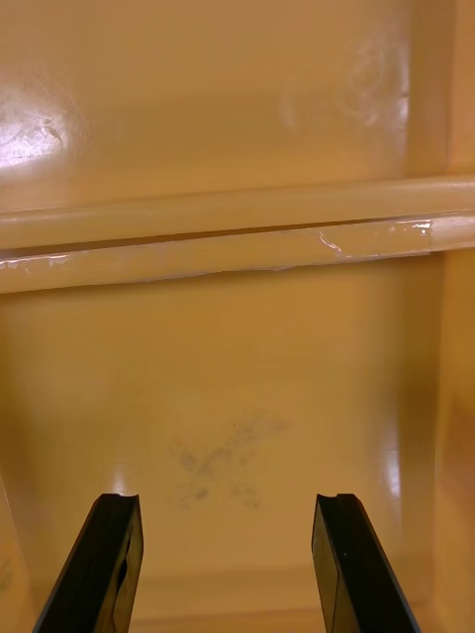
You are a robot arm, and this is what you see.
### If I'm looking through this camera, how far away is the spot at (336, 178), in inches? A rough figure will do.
9 in.

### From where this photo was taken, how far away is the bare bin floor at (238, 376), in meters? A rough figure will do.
0.25 m.

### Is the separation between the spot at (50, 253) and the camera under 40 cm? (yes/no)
Yes.

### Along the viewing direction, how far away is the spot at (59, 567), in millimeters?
288 mm.

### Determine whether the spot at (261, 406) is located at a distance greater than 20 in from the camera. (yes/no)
No.

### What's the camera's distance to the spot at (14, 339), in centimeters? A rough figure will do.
25 cm.

